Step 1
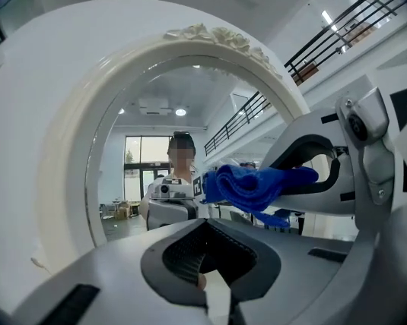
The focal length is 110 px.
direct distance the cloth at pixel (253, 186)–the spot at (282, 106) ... 29.8 centimeters
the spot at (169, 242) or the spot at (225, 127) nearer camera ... The spot at (169, 242)
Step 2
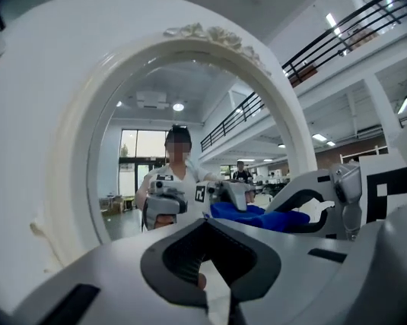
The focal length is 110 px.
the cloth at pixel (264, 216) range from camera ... 12.0 centimeters
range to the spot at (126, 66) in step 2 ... 12.3 centimeters
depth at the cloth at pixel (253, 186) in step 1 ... 9.3 centimeters
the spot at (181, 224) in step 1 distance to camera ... 9.5 centimeters
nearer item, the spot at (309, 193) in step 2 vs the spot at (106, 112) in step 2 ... The spot at (309, 193) in step 2
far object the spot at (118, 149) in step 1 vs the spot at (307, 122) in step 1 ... The spot at (118, 149) in step 1
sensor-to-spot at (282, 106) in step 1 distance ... 26.1 centimeters
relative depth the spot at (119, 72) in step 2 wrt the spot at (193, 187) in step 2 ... -57.3 centimeters
